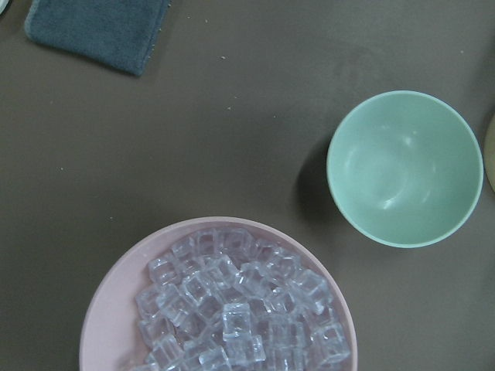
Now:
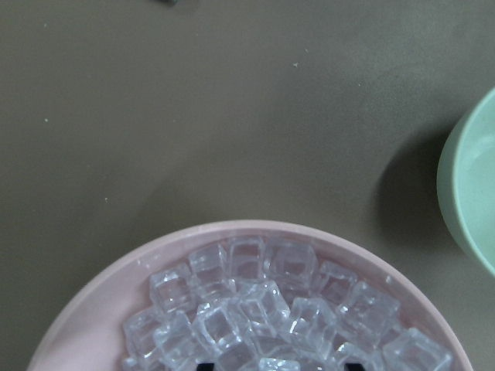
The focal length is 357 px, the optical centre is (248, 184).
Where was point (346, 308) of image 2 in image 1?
[272, 264]
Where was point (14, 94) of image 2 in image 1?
[37, 153]
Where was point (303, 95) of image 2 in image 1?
[237, 128]
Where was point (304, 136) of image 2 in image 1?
[241, 156]
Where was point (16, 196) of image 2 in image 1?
[48, 224]
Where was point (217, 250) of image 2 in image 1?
[189, 240]
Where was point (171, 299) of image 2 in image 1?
[164, 275]
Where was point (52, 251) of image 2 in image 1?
[79, 258]
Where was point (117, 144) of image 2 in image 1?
[113, 179]
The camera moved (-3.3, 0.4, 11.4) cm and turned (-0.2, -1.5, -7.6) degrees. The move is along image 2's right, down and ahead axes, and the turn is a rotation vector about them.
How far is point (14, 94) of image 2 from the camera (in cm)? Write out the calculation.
Same point in image 1: (37, 153)
Lens distortion: small
With the camera's turn undone = (37, 153) rotated by (0.2, 1.5, 7.6) degrees = (55, 126)
Parallax in x = 55 - 14 = 41 px
Pixels from centre = 55 - 248 = -193 px
Depth = (focal length * move right - pixels from centre * move ahead) / parallax = (357 * (-3.3) - (-193) * 11.4) / 41 = (-1178.1 - (-2200.2)) / 41 = 1022.1 / 41 = 24.9 cm
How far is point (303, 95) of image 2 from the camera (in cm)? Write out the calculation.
Same point in image 1: (237, 128)
Lens distortion: small
With the camera's turn undone = (237, 128) rotated by (0.2, 1.5, 7.6) degrees = (254, 126)
Parallax in x = 254 - 303 = -49 px
Pixels from centre = 254 - 248 = 6 px
Depth = (focal length * move right - pixels from centre * move ahead) / parallax = (357 * (-3.3) - 6 * 11.4) / (-49) = (-1178.1 - 68.4) / (-49) = -1246.5 / (-49) = 25.4 cm
